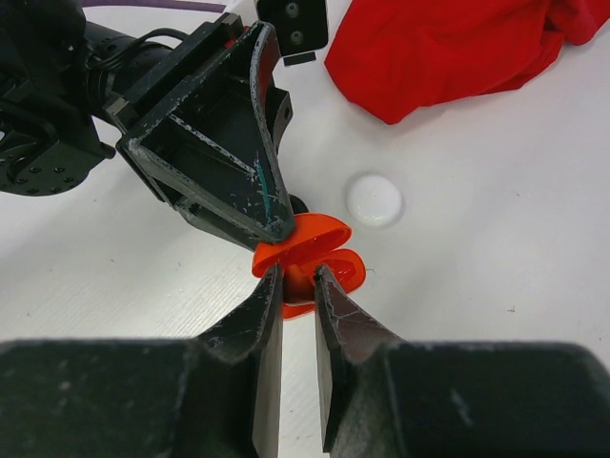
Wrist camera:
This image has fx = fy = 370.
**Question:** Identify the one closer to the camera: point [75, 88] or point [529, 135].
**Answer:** point [75, 88]

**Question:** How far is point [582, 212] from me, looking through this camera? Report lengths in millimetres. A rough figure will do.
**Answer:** 335

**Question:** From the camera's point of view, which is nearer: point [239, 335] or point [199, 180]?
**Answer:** point [239, 335]

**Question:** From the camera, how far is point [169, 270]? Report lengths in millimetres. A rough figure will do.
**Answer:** 348

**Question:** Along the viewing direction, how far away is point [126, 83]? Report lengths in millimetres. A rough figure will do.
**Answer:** 196

